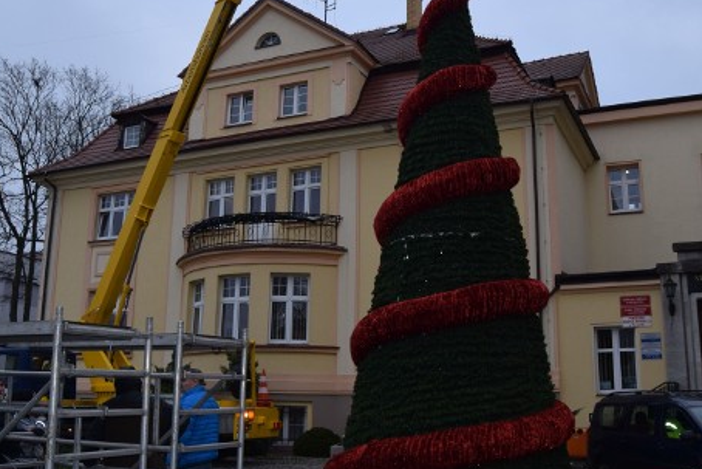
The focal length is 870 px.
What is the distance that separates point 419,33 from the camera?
12979mm

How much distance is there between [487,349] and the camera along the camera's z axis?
1066 centimetres

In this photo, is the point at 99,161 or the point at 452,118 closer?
the point at 452,118

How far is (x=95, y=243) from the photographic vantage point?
2709cm

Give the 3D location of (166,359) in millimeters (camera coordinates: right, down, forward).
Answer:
(-5021, 3404, 24174)

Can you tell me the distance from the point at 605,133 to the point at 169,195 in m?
12.9

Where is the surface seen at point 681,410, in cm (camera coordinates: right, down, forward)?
(461, 247, 1195)

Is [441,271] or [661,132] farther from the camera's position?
[661,132]

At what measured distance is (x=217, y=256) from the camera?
76.1ft

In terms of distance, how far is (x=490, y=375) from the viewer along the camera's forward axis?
10.5 m

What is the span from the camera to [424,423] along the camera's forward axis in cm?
1056

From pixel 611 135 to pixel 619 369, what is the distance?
7.89 metres

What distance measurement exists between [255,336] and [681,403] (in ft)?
41.1

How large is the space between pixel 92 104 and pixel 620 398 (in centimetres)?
3036

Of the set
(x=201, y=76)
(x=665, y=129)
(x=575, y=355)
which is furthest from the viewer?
(x=665, y=129)

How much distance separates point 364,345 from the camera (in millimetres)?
11638

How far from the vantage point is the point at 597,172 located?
24.6 metres

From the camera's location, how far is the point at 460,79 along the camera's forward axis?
39.1ft

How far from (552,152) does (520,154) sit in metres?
0.83

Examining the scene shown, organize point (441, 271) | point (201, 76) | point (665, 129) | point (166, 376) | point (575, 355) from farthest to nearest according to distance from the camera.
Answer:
1. point (665, 129)
2. point (575, 355)
3. point (201, 76)
4. point (441, 271)
5. point (166, 376)

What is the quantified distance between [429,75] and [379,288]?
3164 millimetres

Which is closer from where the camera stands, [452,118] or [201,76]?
[452,118]

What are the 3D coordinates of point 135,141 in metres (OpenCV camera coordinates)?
(-6.87, -2.97, 28.07)
